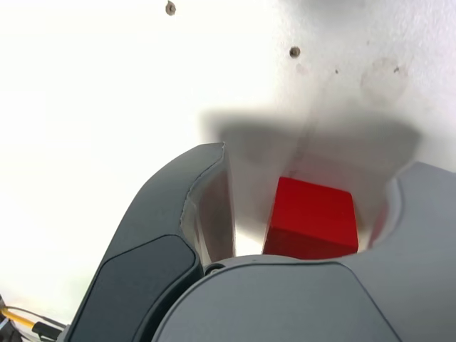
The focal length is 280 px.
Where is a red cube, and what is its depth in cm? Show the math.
Location: (311, 206)
Endpoints: (272, 214), (356, 233)
Size in the image = √((356 - 272)² + (233 - 214)²) = 86 px
True size ≈ 3.7 cm
Depth = focal length · true size / size in the image = 280 · 3.7 / 86 = 12.0 cm
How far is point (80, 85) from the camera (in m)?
0.159
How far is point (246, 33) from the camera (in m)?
0.120
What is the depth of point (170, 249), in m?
0.071
